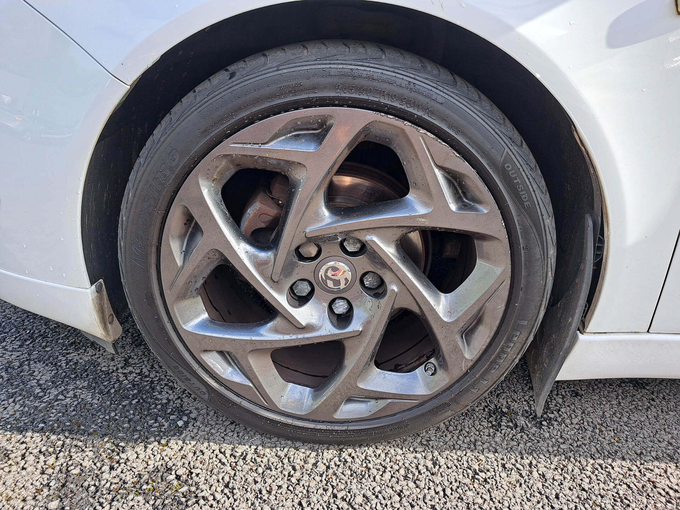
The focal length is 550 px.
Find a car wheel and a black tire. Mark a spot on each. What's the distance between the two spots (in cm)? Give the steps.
Car wheel: pixel (336, 241), depth ≈ 84.9 cm
Black tire: pixel (367, 92), depth ≈ 78.3 cm
Difference across the image ≈ 21.6 cm
Depth difference = 84.9 - 78.3 = 6.6 cm
Straight-line distance = sqrt(difference across the image^2 + depth difference^2) = sqrt(21.6^2 + 6.6^2) = 22.6 cm
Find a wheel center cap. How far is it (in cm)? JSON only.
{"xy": [335, 275], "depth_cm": 86.7}
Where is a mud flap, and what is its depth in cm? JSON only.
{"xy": [560, 324], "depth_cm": 92.4}
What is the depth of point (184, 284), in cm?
87.8
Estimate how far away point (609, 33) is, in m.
0.713
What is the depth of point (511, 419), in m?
1.034
